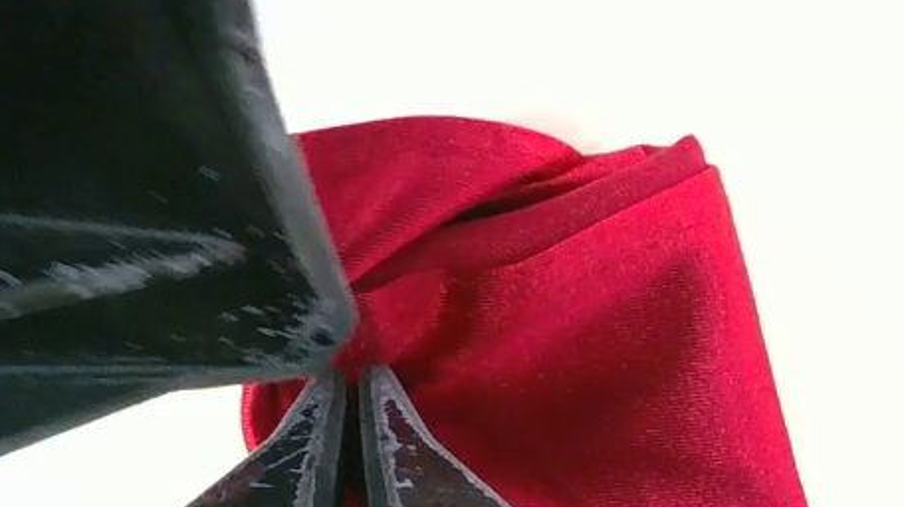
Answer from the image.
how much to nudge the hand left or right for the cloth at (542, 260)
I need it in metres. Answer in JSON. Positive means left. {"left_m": -0.032}
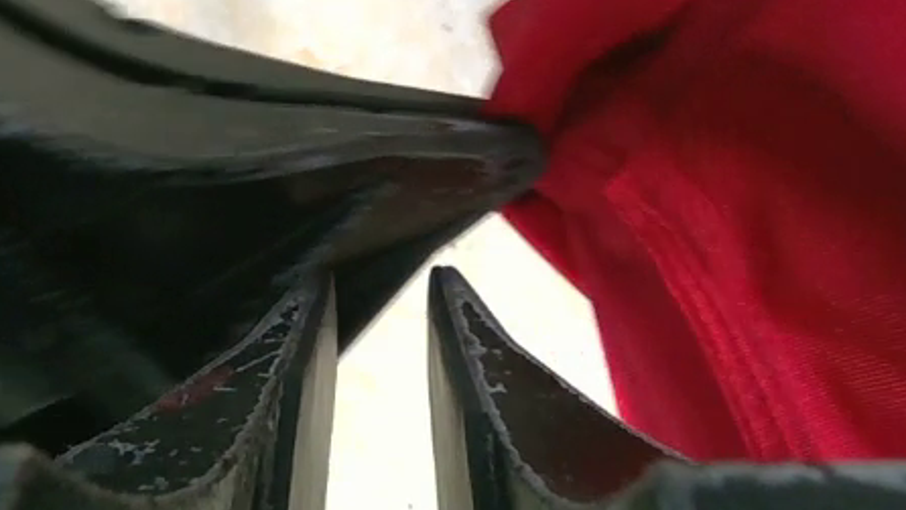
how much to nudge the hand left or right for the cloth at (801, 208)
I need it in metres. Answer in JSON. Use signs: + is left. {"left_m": -0.067}
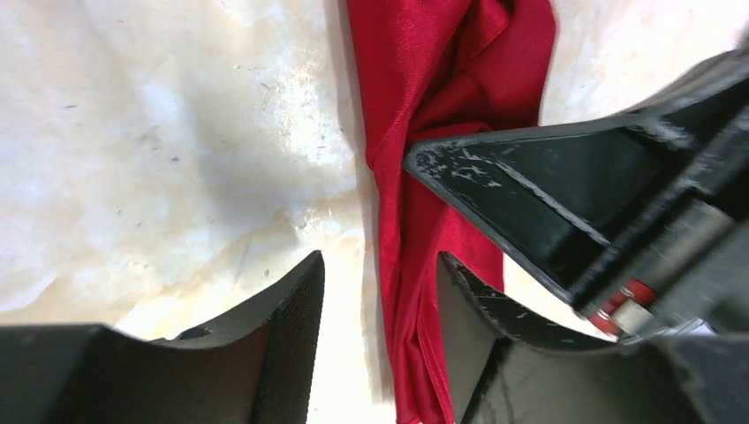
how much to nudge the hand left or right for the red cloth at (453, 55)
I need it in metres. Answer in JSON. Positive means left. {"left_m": -0.030}
